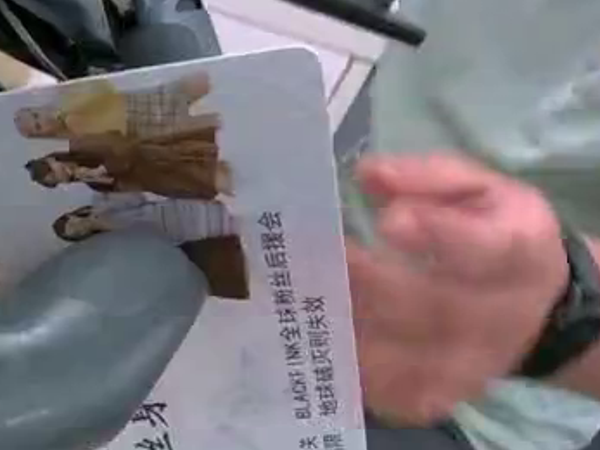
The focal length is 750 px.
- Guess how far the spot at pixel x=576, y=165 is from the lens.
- 0.627 metres.
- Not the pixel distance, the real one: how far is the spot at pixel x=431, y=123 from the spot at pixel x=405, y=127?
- 0.030 metres.
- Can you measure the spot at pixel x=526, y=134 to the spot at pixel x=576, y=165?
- 0.047 metres.
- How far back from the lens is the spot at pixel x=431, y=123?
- 0.725 metres.
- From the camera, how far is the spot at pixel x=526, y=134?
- 0.651 metres.
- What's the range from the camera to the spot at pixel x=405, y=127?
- 0.747 metres.
